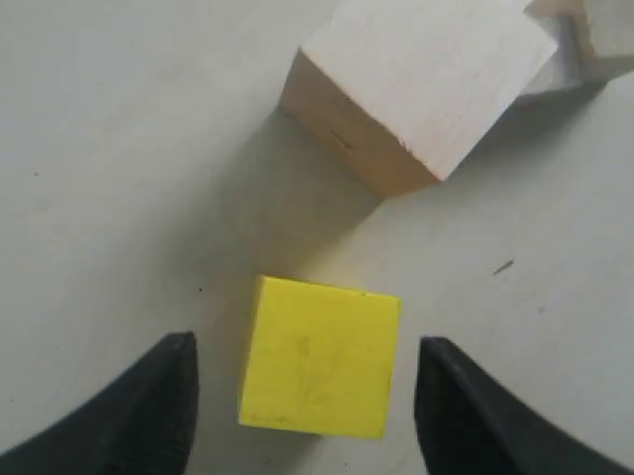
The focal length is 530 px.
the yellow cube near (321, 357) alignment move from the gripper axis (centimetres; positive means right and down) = [0.4, 4.8]
